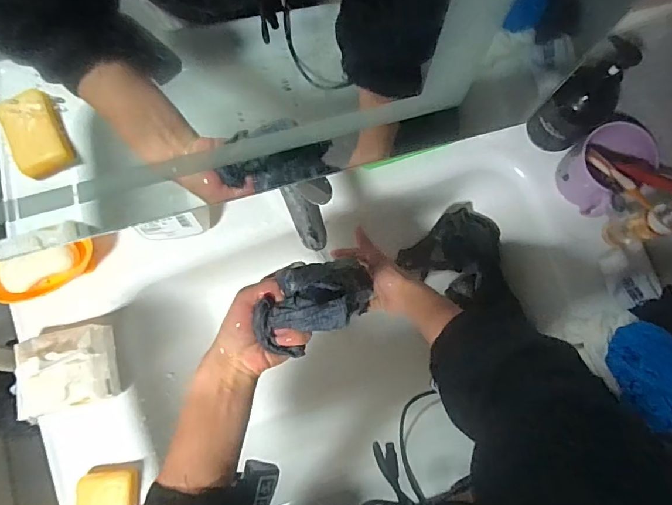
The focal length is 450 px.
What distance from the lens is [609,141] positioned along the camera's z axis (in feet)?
1.763

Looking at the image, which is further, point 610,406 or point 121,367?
point 121,367

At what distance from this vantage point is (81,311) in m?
0.610

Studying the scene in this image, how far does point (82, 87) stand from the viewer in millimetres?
439

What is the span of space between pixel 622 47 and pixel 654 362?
344 mm

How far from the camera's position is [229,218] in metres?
0.609

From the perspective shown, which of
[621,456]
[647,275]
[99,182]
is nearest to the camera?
[621,456]

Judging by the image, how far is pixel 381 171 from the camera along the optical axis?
2.000ft

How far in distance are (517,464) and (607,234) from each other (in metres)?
0.333

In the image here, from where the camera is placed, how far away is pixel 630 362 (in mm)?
504

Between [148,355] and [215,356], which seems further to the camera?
[148,355]

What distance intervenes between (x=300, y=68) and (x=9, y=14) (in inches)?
13.42

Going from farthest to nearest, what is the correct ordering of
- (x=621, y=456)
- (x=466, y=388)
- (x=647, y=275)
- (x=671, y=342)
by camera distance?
(x=647, y=275), (x=671, y=342), (x=466, y=388), (x=621, y=456)

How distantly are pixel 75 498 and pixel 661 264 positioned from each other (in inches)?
30.44

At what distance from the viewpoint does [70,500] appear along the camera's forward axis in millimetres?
573

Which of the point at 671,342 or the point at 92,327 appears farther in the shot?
the point at 92,327

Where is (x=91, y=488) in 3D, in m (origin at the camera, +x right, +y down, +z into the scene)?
(-0.288, 0.278, 0.570)

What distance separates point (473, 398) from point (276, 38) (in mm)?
525

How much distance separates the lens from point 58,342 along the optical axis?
0.570 m

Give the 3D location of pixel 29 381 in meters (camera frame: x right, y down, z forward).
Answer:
(-0.343, 0.144, 0.542)

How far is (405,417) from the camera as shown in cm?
59.1

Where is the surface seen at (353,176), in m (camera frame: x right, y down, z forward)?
(0.025, -0.102, 0.600)

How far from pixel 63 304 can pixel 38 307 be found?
0.028 meters
